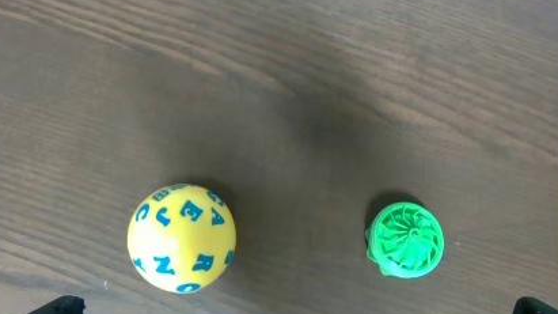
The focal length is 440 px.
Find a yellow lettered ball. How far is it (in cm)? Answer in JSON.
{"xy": [181, 227], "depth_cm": 24.9}
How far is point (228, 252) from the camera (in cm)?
27.0
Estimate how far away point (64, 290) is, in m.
0.290
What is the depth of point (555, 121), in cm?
37.9
